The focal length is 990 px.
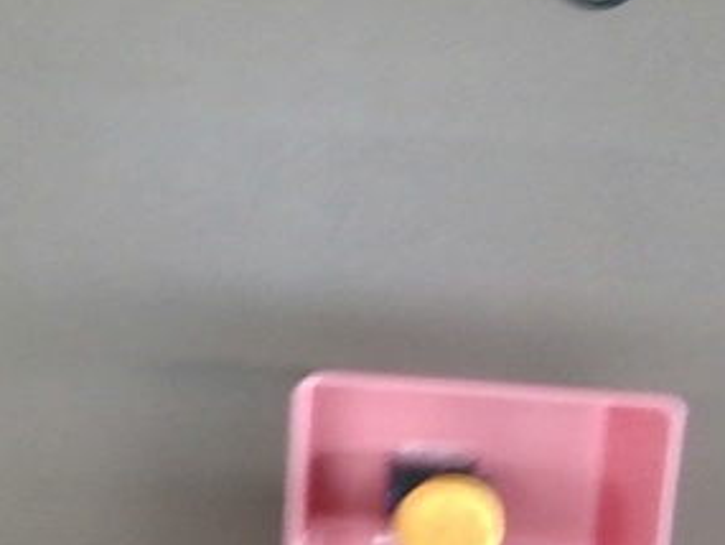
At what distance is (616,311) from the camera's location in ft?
1.48

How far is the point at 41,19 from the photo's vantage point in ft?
1.44

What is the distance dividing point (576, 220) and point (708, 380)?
9.3 cm

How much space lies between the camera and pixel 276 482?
1.477 feet

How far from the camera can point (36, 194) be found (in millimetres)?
443

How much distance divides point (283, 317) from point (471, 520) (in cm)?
13.5

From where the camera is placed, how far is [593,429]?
0.45 metres

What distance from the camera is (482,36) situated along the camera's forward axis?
17.58 inches

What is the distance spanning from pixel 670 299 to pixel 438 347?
103 millimetres

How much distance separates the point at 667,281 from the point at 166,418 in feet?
0.76

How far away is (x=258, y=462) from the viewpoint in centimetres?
44.9

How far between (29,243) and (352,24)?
17.6 centimetres

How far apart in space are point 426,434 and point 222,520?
0.337 feet

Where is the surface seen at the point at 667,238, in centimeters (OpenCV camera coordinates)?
(13.2, -1.4, 45.2)

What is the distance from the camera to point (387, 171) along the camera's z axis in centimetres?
44.7

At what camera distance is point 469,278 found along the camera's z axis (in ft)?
1.48

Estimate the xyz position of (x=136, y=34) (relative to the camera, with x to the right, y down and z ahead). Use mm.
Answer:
(-102, -106, 442)

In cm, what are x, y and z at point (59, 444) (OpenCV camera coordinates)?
(-14.2, 8.1, 44.6)
